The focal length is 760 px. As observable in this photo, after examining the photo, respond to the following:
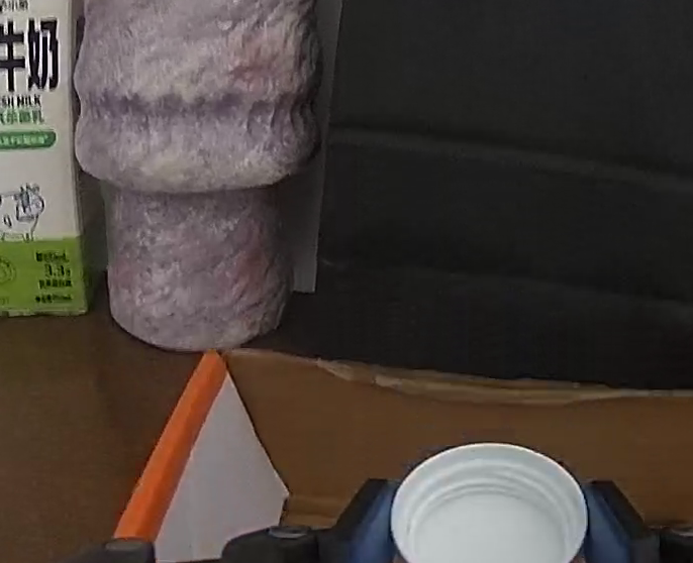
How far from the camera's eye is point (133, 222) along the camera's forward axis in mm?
394

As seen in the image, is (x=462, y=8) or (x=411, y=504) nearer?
(x=411, y=504)

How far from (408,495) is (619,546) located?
42 mm

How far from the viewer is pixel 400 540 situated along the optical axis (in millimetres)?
127

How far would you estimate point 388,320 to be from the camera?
1.250 feet

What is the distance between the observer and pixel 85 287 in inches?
17.45

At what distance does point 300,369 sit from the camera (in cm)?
27.0

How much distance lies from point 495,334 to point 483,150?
9.4cm

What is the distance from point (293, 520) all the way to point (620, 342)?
7.34 inches

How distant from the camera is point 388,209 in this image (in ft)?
1.184

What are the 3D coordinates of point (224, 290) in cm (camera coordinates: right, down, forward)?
(-6.6, 0.4, 40.3)

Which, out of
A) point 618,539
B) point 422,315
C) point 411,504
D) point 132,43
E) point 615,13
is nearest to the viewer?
point 618,539

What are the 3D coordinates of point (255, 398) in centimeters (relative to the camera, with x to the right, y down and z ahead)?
(-3.5, 4.3, 27.7)

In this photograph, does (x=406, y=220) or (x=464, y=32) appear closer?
(x=464, y=32)

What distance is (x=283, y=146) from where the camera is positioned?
0.372m

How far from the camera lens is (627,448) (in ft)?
0.882

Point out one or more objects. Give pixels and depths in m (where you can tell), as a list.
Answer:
- black paper bag [601,72]: 0.317 m
- open cardboard box [551,435]
- white screw cap [490,531]: 0.129 m
- milk carton [20,112]: 0.391 m

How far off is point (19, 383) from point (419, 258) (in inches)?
8.76
